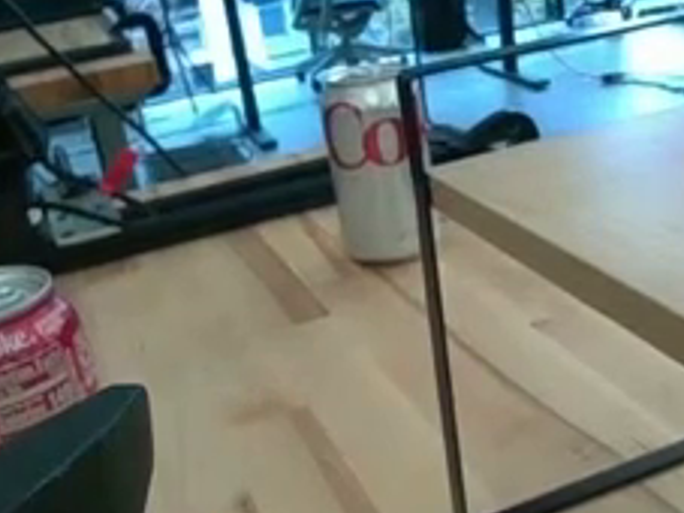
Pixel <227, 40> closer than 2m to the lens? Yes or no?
no
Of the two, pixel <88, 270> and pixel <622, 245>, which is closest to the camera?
pixel <622, 245>
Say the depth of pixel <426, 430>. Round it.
0.45m
